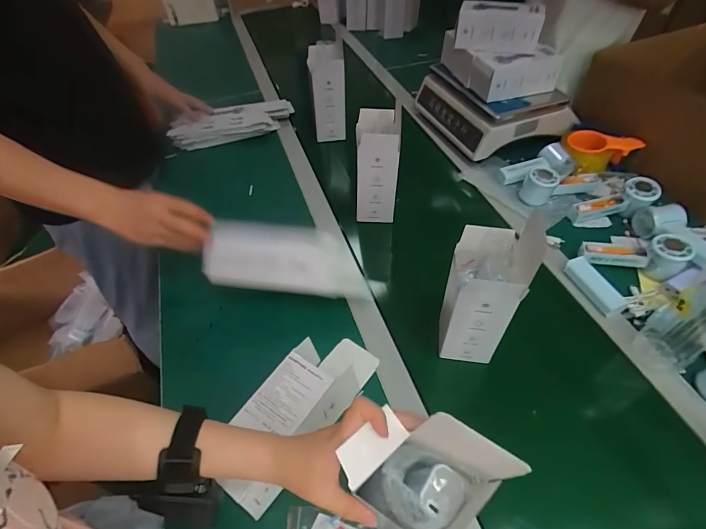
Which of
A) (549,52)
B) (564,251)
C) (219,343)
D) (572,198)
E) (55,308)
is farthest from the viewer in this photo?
(55,308)

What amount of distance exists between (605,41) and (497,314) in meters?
0.930

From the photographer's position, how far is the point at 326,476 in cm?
31.4

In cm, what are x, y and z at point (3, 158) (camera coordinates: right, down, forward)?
(-45.7, -13.9, 50.1)

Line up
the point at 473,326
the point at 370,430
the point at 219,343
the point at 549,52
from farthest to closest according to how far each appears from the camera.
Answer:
the point at 549,52
the point at 219,343
the point at 473,326
the point at 370,430

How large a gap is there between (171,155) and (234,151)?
15.4 centimetres

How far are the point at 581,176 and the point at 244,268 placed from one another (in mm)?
674

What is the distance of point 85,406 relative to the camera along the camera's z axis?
32.5cm

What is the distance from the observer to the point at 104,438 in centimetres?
32.5

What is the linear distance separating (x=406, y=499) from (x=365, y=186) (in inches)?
20.57

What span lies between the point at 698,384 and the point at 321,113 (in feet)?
2.787

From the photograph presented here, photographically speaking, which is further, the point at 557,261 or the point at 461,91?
the point at 461,91

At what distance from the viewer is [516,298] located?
1.406 ft

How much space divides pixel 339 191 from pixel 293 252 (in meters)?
0.364

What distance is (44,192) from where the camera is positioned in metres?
0.528

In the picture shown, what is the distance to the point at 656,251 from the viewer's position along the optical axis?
0.618 meters

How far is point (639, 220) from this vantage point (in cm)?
71.7

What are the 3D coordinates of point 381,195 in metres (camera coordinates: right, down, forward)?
(0.053, -0.127, 0.706)

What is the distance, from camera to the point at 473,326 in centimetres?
49.3

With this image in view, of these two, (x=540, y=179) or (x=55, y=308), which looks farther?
(x=55, y=308)

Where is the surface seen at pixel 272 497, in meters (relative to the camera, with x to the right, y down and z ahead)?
(-0.092, 0.265, 0.436)

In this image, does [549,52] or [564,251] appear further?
[549,52]

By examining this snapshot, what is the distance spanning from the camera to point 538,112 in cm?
82.8
